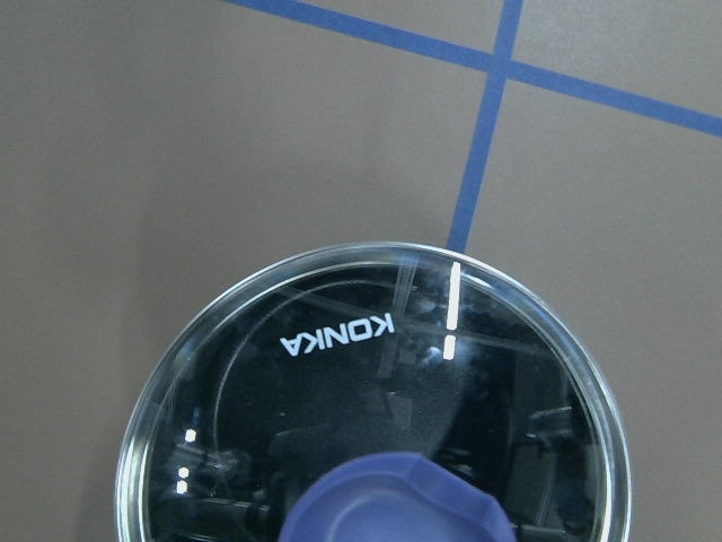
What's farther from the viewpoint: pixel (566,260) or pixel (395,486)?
pixel (566,260)

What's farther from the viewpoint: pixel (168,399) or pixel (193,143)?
pixel (193,143)

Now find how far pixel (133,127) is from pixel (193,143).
approx. 0.03 m

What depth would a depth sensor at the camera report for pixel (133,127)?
approx. 0.26 m

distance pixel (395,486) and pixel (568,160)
approx. 0.21 m

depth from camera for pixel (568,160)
approx. 0.28 m

